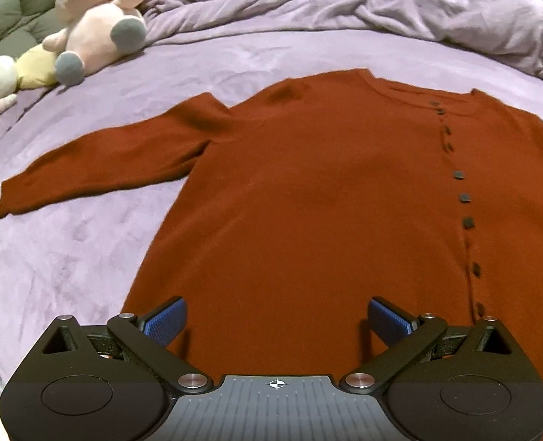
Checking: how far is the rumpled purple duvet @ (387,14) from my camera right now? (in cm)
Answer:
48.8 centimeters.
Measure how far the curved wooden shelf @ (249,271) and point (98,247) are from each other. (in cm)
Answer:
No curved wooden shelf in this image.
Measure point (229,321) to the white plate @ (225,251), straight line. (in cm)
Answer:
No white plate visible.
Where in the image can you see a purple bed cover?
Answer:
(66,253)
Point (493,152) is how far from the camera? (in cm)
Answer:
23.4 centimeters.
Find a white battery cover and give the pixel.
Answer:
No white battery cover in this image.
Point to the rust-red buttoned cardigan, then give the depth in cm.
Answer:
(313,207), 20.9 centimeters
